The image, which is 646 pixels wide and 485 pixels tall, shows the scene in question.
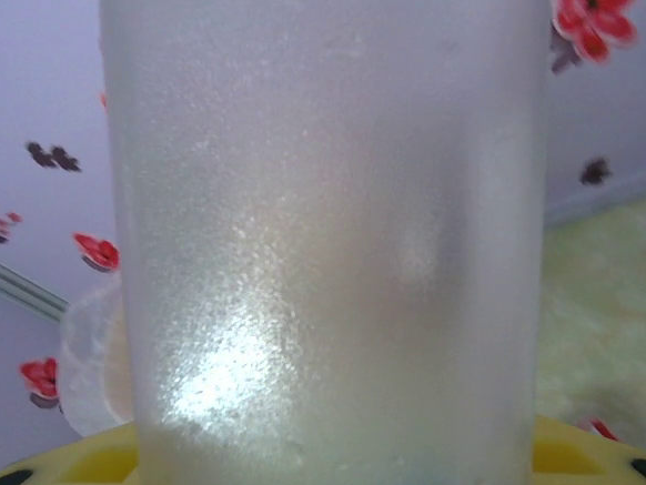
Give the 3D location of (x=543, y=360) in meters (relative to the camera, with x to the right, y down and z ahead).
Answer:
(0.224, 0.120, 0.436)

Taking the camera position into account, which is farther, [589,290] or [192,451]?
[589,290]

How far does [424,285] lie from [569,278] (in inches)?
19.03

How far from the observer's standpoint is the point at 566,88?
0.440 meters

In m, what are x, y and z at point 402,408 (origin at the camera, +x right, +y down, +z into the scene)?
(0.011, 0.024, 0.061)

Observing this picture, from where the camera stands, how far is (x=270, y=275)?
0.198 feet

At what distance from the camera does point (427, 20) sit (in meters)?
0.061

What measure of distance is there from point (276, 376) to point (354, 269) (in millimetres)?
19

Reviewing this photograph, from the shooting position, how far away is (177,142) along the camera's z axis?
0.061 metres

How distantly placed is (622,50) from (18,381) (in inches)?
38.22

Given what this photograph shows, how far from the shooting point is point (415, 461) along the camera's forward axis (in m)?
0.061

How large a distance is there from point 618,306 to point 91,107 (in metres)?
0.615

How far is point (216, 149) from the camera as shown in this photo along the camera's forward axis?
0.060 m

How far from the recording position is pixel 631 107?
0.446 m

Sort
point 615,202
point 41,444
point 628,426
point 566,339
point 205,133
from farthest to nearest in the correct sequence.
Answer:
point 41,444 → point 615,202 → point 566,339 → point 628,426 → point 205,133

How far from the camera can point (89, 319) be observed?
14.54 inches

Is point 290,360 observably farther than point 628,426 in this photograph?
No

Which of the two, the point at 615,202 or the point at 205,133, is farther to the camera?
the point at 615,202

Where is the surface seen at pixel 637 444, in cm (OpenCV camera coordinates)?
(26.0, 16.7, 35.2)

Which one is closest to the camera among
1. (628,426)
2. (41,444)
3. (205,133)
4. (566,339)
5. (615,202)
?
(205,133)

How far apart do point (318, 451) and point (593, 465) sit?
0.039 metres

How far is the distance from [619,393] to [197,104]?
1.486ft

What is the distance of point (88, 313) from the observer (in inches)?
14.63
